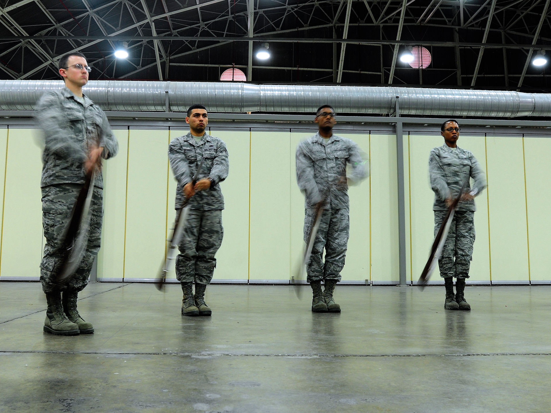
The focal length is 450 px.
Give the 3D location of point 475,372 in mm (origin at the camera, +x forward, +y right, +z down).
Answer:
(1859, 815, 680)

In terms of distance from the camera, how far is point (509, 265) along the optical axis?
24.0 feet

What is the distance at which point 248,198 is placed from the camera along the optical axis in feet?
23.5

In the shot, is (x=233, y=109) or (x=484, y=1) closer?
(x=233, y=109)

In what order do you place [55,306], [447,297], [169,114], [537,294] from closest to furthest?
[55,306] < [447,297] < [537,294] < [169,114]

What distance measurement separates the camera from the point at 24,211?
7.05 m

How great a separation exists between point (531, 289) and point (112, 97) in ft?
22.8

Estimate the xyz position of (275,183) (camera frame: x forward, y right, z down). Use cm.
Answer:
(720, 0, -37)

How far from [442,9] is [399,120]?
451 inches

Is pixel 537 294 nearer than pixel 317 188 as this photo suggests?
No

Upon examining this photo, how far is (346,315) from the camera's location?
12.0ft

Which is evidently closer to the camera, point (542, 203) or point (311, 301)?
point (311, 301)

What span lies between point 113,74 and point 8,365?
55.0 feet

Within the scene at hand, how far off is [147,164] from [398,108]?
4138 mm

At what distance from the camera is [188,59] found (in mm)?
17667

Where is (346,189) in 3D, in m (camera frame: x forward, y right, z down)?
(3.98, 0.62, -0.15)

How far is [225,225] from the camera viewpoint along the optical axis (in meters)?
7.10

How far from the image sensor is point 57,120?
108 inches

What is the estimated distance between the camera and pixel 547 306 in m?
4.46

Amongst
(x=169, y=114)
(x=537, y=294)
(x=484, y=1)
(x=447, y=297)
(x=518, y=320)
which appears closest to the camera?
(x=518, y=320)

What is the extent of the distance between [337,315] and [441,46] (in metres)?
16.6

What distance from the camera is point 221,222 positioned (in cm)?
388

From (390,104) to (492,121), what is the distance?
1649 millimetres
